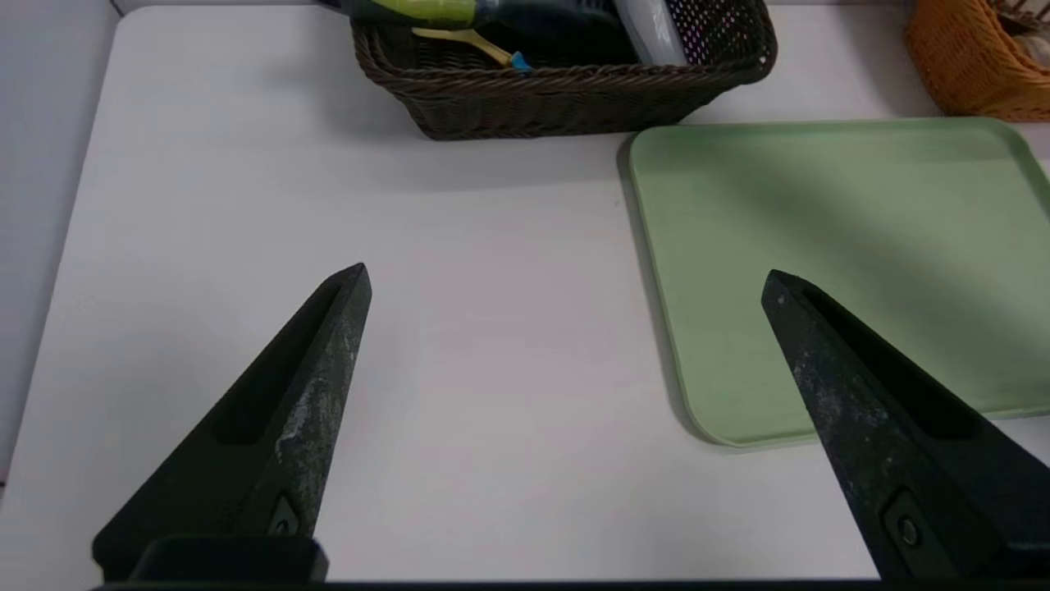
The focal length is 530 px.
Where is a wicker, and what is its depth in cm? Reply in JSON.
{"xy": [472, 101], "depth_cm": 37.3}
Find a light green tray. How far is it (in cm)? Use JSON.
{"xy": [887, 208], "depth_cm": 45.4}
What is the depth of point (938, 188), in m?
0.47
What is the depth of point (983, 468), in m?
0.07
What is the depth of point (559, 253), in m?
0.41
